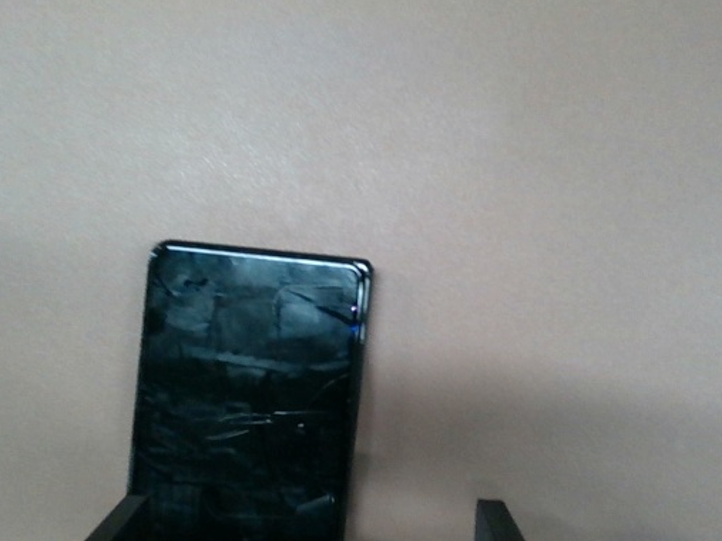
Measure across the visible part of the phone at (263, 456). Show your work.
Actual size ~ 7.4 cm
Opposite edges: (132, 444), (349, 465)
Apparent size = sqrt((349 - 132)**2 + (465 - 444)**2) = 218 px
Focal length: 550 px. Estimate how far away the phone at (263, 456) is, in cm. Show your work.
Distance = focal length * actual size / apparent size = 550 * 7.4 / 218 = 18.7 cm
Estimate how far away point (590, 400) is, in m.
0.182
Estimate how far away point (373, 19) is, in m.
0.182
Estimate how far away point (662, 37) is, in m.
0.178
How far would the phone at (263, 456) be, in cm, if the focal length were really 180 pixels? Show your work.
Distance = focal length * actual size / apparent size = 180 * 7.4 / 218 = 6.1 cm
